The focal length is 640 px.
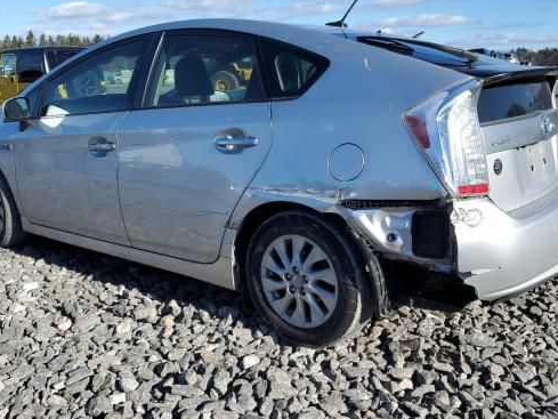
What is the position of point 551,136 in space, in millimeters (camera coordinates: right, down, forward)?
(1461, -391, 3445)

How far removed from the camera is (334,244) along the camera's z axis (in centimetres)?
304

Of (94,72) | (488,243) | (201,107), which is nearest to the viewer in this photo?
(488,243)

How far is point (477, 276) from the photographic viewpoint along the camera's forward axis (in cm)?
283

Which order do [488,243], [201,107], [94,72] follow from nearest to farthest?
1. [488,243]
2. [201,107]
3. [94,72]

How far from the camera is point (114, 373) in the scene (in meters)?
3.11

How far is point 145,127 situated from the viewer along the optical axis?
3740 mm

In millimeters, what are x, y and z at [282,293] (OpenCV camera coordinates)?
(18, 439, 3328)

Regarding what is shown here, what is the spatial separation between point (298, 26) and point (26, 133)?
7.74ft

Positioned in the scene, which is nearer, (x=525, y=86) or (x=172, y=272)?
(x=525, y=86)

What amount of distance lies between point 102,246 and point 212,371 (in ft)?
4.93

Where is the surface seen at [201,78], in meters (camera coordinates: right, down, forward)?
(-0.44, -0.75, 3.63)

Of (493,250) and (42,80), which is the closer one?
(493,250)

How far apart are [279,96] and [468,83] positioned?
93 centimetres

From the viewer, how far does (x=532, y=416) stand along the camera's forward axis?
8.65 ft

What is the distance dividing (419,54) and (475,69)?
33 cm

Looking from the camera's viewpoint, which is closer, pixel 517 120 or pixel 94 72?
pixel 517 120

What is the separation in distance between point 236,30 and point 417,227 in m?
1.54

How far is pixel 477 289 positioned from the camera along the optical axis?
9.40 feet

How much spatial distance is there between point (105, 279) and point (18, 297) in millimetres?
572

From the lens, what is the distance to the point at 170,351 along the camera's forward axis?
3333 mm

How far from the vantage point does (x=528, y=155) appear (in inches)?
125

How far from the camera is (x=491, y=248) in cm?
281
